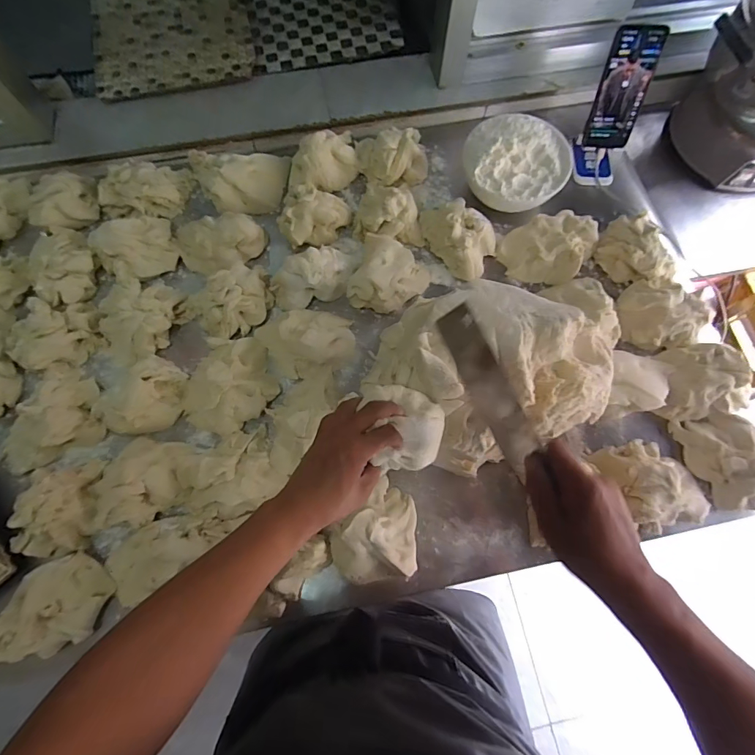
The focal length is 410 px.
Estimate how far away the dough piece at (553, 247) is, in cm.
69.3
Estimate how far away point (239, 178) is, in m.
0.701
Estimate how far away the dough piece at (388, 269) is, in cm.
67.6
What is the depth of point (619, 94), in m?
0.664
